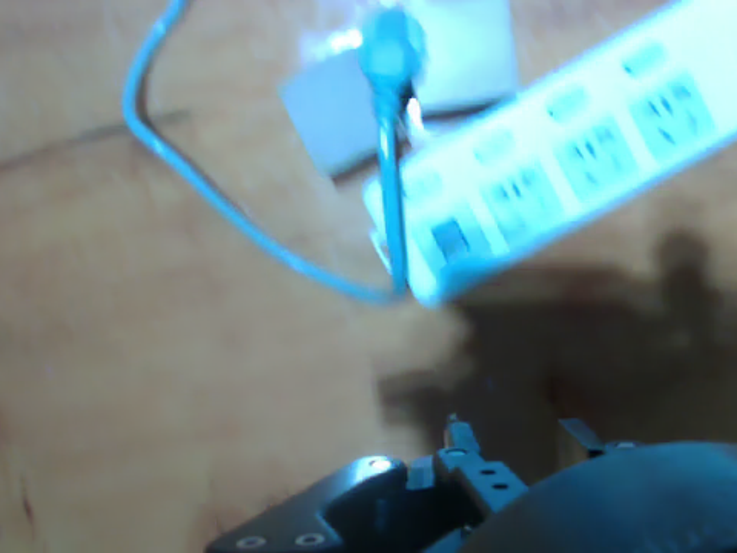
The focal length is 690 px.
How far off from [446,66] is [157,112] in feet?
0.55

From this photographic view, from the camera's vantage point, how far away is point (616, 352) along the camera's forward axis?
0.39m

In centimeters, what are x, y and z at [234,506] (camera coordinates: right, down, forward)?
(-8.1, 13.9, 42.6)

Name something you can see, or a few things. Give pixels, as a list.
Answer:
- cord (215,203)

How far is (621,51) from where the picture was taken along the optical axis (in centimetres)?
34.2

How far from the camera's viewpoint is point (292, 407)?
41.4cm

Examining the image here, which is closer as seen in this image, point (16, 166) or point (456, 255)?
point (456, 255)

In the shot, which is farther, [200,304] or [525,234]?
[200,304]

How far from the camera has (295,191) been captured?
39.7 cm

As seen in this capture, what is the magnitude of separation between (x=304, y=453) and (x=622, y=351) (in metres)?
0.20

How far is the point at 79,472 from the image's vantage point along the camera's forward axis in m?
0.43

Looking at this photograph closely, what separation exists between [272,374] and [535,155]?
0.20m

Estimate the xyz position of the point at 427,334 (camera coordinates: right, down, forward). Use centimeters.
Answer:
(3.4, 3.3, 40.1)

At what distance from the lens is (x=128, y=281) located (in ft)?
1.35

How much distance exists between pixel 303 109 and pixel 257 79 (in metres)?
0.06

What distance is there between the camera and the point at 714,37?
337 millimetres

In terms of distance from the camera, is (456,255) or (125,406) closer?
(456,255)

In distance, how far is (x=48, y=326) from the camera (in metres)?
0.42
